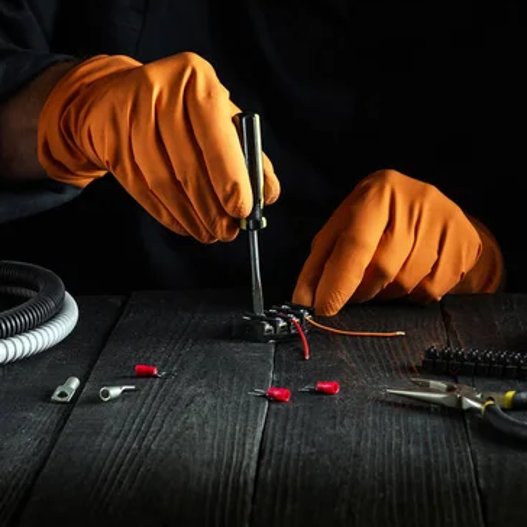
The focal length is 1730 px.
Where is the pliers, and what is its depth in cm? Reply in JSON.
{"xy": [520, 401], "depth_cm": 99.6}
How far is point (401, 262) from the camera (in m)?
1.199
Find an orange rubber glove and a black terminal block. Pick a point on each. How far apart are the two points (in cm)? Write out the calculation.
Orange rubber glove: at (154, 141), depth ≈ 114.0 cm
Black terminal block: at (508, 364), depth ≈ 105.5 cm
Offset in the image plane ≈ 26.1 cm
Depth offset = 114.0 - 105.5 = 8.5 cm
Total distance = √(offset in the image plane² + depth offset²) = √(26.1² + 8.5²) = 27.4 cm
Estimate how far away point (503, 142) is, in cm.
147.1
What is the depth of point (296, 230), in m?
1.460
